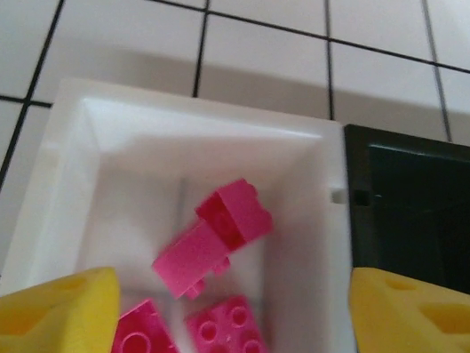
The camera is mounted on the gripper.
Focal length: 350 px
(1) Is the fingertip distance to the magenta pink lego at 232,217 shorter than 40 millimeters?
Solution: No.
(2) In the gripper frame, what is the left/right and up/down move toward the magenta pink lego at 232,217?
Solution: Right: 1 millimeter, down: 35 millimeters.
